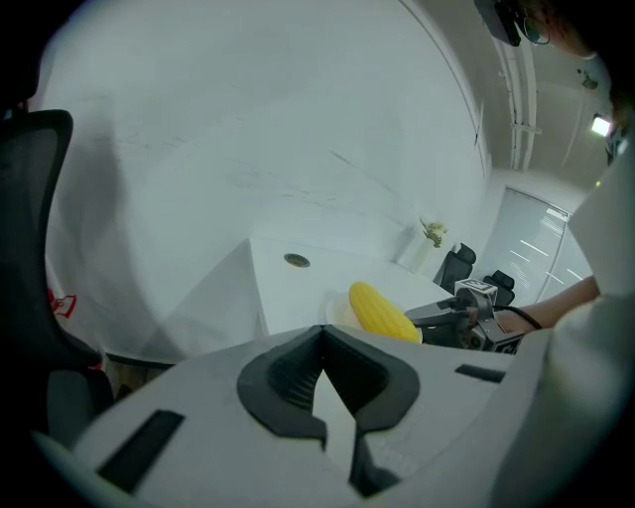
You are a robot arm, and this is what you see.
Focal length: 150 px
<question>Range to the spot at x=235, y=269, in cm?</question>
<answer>Approx. 44 centimetres.</answer>
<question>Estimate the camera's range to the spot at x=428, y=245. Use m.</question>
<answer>Approx. 0.71 metres.</answer>
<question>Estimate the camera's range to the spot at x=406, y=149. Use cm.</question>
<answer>Approx. 52 centimetres.</answer>
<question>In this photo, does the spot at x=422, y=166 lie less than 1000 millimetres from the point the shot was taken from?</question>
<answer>Yes.</answer>
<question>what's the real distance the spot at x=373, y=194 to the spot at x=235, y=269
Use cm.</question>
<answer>Approx. 57 centimetres.</answer>
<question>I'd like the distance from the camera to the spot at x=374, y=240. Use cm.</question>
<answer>Approx. 67 centimetres.</answer>
